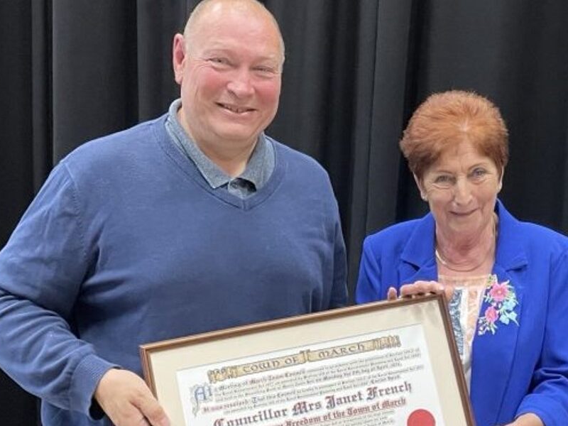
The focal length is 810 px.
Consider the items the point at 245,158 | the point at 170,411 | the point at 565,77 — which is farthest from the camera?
the point at 565,77

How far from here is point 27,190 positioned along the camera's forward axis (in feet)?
7.23

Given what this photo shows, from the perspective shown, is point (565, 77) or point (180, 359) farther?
point (565, 77)

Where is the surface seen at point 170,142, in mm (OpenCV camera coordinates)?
(-186, -115, 1318)

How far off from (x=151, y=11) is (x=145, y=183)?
37.1 inches

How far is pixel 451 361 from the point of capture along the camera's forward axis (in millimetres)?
1313

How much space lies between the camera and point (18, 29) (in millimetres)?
2150

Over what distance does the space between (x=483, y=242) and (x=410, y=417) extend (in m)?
0.42

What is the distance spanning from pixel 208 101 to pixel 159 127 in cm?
10

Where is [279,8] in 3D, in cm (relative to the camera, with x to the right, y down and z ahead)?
(-1, -52, 205)

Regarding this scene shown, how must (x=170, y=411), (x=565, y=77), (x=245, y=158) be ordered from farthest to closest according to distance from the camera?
(x=565, y=77) → (x=245, y=158) → (x=170, y=411)

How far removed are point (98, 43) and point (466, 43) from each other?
92cm

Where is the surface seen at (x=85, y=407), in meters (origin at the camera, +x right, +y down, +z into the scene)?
(-0.28, 0.27, 1.12)

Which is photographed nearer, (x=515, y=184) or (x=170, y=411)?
(x=170, y=411)

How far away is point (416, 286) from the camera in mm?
1318

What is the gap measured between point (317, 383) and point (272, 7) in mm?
1126

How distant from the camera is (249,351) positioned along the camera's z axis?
121 centimetres

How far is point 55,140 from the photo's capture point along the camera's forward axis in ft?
6.81

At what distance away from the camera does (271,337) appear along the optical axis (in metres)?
1.23

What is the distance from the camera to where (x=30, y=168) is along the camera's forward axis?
86.6 inches

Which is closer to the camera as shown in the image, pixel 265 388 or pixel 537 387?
pixel 265 388

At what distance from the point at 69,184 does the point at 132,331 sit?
248 mm

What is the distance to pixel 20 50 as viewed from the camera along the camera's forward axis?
216cm
